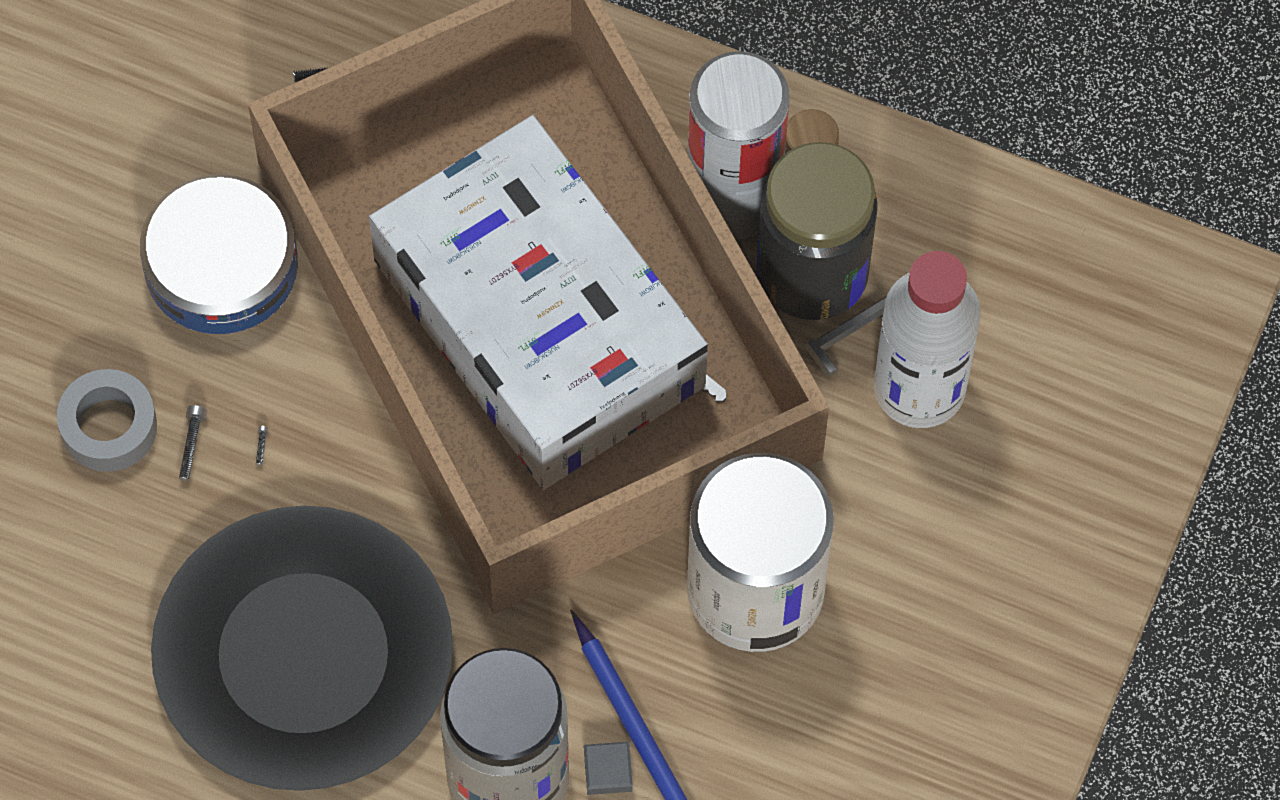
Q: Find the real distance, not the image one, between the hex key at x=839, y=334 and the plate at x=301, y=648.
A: The distance from the hex key at x=839, y=334 to the plate at x=301, y=648 is 34 cm.
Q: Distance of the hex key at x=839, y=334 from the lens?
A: In camera coordinates, the hex key at x=839, y=334 has a depth of 240 cm.
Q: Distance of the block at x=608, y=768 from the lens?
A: The distance between the lens and the block at x=608, y=768 is 230 cm.
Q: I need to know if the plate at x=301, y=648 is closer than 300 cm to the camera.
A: yep
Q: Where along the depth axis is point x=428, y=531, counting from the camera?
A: In camera coordinates, point x=428, y=531 has a depth of 236 cm.
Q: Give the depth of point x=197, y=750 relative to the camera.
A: The depth of point x=197, y=750 is 230 cm.
